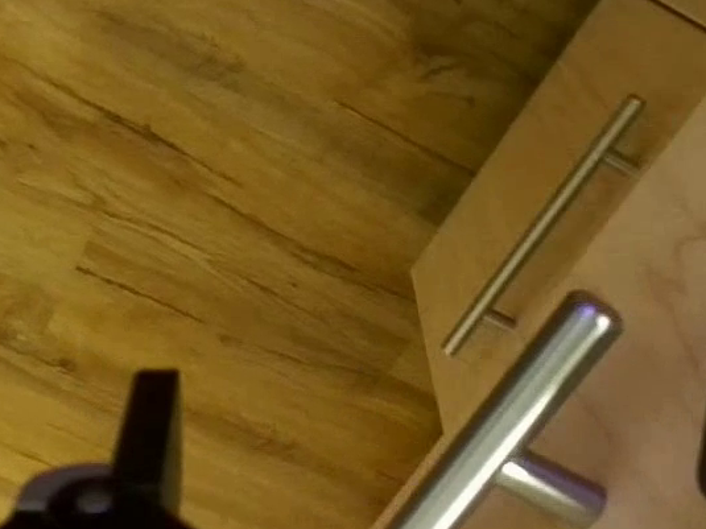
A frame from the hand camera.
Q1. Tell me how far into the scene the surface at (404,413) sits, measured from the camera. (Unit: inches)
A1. Roughly 43.4 inches.

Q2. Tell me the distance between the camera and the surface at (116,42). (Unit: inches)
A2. Somewhere near 36.1 inches.

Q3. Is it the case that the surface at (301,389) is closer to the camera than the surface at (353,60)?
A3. No.

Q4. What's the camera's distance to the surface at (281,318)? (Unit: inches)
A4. It's 41.2 inches away.

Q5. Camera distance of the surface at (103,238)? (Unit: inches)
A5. Looks like 39.4 inches.

